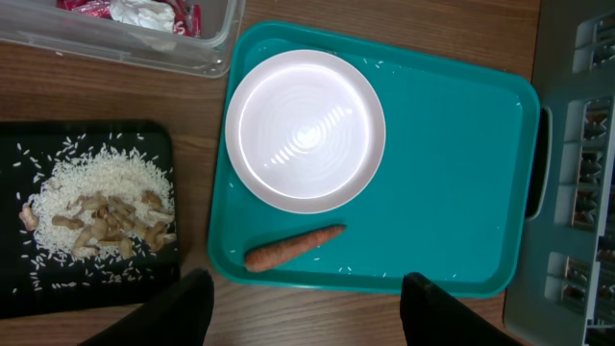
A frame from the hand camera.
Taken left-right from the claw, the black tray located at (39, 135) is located 11 in left.
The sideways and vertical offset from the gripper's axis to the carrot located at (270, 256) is 2 in left and 7 in down.
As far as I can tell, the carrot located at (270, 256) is 14 in from the camera.
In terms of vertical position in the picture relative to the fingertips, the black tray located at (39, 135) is further up.
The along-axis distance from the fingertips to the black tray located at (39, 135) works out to 9 in.
